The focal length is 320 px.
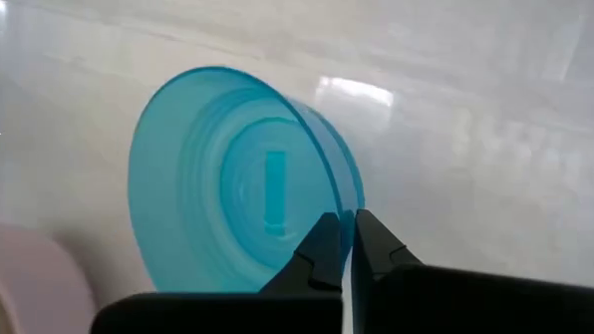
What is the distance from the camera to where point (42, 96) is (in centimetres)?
29.9

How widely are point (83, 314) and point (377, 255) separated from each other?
0.293 meters

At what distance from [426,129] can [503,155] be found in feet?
0.136

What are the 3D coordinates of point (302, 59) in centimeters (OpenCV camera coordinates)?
(0.4, -7.0, 21.1)

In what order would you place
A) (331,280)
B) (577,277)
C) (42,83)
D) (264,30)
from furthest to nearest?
(42,83) > (264,30) > (577,277) > (331,280)

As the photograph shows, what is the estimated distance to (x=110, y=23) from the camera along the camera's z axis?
270 millimetres

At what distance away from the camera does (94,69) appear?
27.7cm

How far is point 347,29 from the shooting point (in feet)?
0.656

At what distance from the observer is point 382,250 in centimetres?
7.5

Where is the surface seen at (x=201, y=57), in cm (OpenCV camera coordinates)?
(-7.1, -8.1, 23.9)

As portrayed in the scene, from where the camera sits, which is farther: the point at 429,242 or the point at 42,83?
the point at 42,83

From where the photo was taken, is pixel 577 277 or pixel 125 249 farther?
pixel 125 249

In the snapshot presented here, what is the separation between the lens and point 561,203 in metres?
0.162

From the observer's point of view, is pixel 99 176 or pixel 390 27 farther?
pixel 99 176

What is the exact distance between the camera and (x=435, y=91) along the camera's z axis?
18.2 centimetres

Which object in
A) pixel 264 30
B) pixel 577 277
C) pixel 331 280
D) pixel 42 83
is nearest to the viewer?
pixel 331 280

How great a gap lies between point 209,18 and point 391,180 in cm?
17.4

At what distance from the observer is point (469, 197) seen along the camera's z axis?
177 millimetres

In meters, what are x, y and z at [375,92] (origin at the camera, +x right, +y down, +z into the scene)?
(0.047, -0.045, 0.194)

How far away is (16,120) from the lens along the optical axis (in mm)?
311

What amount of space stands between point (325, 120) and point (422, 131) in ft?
0.189

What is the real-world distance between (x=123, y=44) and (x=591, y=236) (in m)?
0.338

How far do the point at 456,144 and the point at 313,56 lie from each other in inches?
4.01
